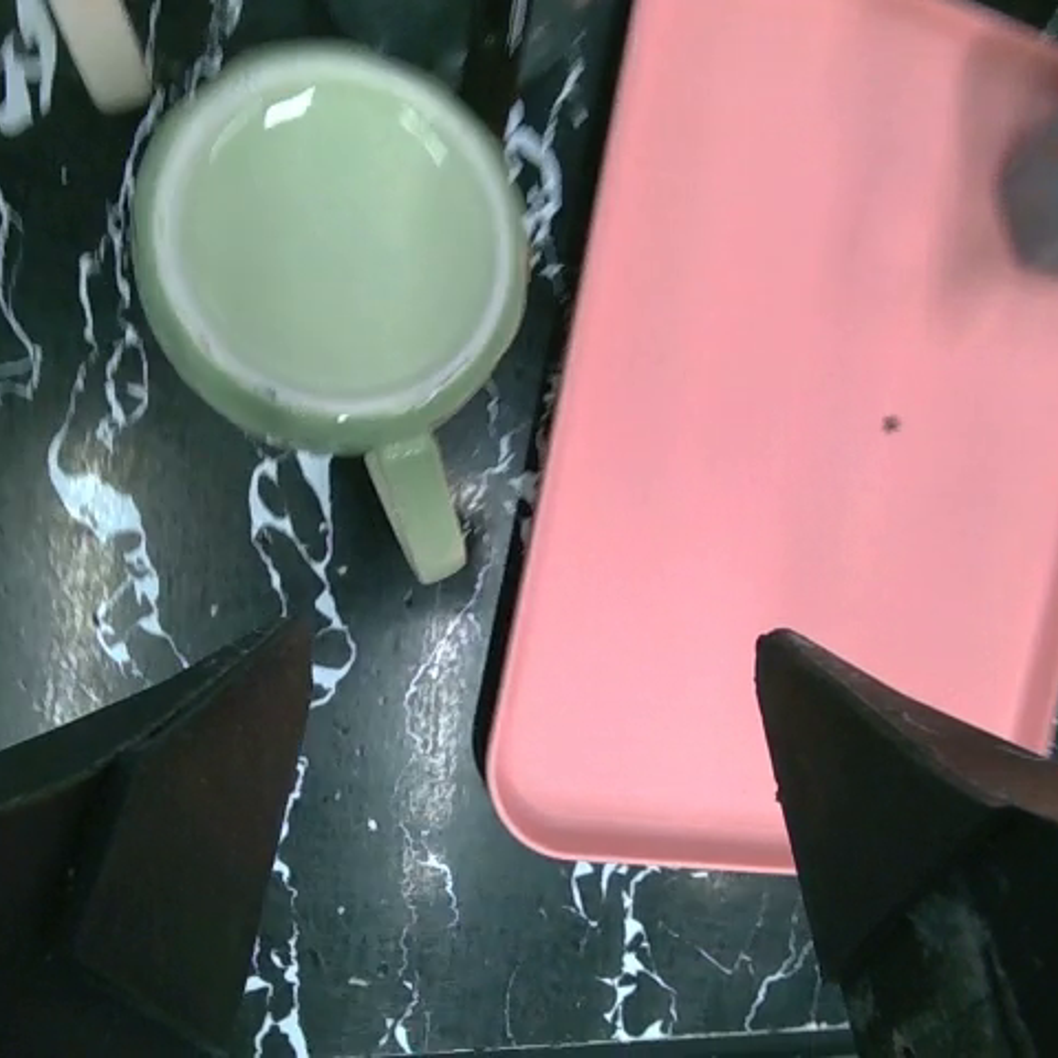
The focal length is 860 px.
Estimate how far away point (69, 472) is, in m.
0.242
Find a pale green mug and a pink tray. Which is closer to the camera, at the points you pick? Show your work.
Pale green mug: at (331, 258), depth: about 17.2 cm
Pink tray: at (840, 428), depth: about 30.5 cm
Compare the depths: 17.2 < 30.5
Closer: pale green mug
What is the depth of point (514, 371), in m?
0.274
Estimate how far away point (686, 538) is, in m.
0.293
